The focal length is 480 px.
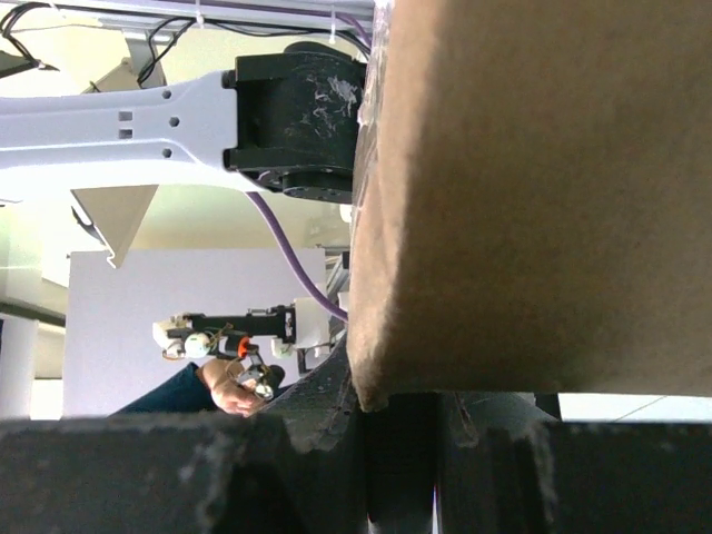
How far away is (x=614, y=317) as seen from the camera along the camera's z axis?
0.253 feet

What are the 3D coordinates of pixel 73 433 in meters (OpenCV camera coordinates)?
(-0.022, 0.013, 0.040)

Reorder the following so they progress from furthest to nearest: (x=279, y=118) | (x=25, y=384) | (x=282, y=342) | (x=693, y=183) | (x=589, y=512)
1. (x=25, y=384)
2. (x=282, y=342)
3. (x=279, y=118)
4. (x=693, y=183)
5. (x=589, y=512)

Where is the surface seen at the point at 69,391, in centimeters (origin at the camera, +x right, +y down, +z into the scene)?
(-109.3, 47.6, 194.1)

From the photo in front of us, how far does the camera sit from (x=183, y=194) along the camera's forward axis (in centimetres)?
172.1

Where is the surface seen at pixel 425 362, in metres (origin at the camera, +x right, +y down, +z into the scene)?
(0.012, 0.016, 0.082)

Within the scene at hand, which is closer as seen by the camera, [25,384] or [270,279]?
[270,279]

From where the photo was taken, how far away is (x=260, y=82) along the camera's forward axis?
0.28 metres

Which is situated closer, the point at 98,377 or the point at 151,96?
the point at 151,96

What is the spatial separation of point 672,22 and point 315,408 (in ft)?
0.27

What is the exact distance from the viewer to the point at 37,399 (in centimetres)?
321.6

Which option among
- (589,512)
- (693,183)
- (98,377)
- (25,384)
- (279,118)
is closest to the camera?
(589,512)

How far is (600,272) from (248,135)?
0.25m

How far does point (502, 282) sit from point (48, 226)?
2337 mm

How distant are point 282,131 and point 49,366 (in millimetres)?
3647

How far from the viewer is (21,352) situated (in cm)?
330.1

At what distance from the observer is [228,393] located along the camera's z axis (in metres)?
0.90

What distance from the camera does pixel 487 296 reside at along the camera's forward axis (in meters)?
0.08

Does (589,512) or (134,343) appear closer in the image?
(589,512)

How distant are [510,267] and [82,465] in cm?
6.0

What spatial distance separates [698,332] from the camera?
3.04 inches

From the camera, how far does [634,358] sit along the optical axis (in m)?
0.08

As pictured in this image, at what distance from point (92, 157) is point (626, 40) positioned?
0.30 m
